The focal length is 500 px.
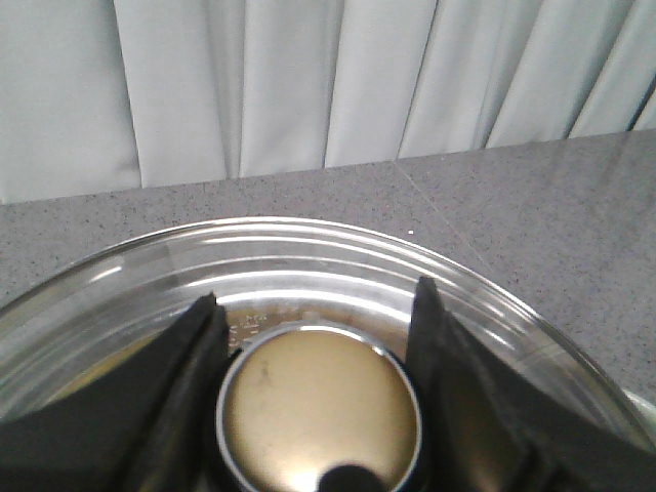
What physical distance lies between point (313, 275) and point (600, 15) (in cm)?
53.3

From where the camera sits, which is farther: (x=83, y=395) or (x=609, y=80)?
(x=609, y=80)

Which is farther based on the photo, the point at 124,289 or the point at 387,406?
the point at 124,289

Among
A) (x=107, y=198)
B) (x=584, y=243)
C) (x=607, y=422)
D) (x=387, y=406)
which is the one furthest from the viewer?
(x=584, y=243)

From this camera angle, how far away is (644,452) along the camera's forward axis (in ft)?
0.222

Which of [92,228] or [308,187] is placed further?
[308,187]

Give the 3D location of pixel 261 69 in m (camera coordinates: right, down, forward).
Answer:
(-0.060, -0.138, 0.452)

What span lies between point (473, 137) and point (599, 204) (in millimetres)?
159

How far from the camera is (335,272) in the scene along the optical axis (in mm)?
211

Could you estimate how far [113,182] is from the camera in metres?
0.467

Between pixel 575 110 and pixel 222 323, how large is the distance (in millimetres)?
666

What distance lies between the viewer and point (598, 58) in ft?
2.002

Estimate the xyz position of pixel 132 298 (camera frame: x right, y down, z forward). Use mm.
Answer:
(-71, 27, 184)

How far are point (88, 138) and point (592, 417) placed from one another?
417 mm

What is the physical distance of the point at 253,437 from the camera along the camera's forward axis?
3.46 inches

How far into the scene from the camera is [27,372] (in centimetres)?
16.0

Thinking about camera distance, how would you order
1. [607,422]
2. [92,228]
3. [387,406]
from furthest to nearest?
1. [92,228]
2. [607,422]
3. [387,406]

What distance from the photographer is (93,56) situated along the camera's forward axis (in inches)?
15.46

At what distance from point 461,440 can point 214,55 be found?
40.8 centimetres

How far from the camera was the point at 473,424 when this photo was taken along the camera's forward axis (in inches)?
3.28

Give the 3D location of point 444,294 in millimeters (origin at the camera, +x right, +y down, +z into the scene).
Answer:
(44, 27, 192)

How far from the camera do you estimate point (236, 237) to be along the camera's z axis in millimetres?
200

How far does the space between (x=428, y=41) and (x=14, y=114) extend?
0.376m
